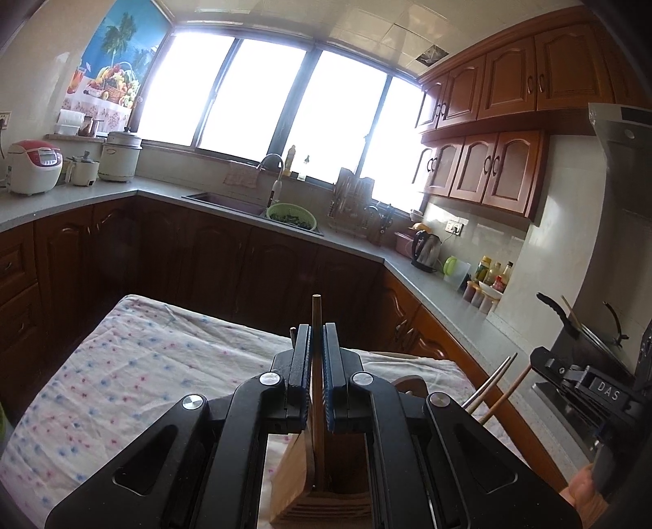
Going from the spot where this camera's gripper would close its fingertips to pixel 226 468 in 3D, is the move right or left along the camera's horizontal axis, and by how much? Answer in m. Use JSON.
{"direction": "left", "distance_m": 0.019}

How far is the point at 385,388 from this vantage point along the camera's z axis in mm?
72

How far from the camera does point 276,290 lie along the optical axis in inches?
53.08

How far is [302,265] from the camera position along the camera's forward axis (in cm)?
131.3

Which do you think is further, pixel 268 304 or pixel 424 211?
pixel 424 211

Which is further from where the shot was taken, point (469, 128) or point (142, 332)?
point (469, 128)

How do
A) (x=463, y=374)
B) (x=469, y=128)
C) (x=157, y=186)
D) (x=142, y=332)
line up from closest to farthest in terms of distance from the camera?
(x=142, y=332) → (x=463, y=374) → (x=469, y=128) → (x=157, y=186)

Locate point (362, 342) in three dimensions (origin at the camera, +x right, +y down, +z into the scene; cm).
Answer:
(26.1, 40.6, 129.1)

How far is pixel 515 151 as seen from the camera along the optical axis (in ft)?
2.595

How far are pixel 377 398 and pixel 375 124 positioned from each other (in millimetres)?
2147

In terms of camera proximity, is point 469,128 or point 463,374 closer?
point 463,374

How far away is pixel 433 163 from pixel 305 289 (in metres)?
1.216

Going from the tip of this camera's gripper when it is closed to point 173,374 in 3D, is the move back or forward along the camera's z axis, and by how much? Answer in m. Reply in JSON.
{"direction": "forward", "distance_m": 0.164}

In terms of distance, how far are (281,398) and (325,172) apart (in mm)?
1973

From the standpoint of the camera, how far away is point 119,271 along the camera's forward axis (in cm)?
111.2

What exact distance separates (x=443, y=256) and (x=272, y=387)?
1.808 metres

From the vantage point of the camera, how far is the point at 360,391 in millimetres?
72

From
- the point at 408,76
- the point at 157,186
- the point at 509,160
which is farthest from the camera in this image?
the point at 408,76

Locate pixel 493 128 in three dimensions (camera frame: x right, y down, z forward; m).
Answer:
(0.917, -0.708, 0.893)

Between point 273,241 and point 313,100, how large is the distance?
4.275 feet

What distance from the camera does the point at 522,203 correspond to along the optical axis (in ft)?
2.443

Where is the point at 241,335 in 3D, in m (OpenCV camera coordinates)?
(-0.132, 0.124, 0.432)

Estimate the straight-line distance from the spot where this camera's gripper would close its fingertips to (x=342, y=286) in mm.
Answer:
1249

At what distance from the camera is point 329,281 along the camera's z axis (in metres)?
1.354

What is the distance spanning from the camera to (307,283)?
4.423 feet

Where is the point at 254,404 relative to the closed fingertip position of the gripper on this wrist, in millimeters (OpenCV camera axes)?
(-17, 6, -65)

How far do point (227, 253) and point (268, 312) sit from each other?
404 mm
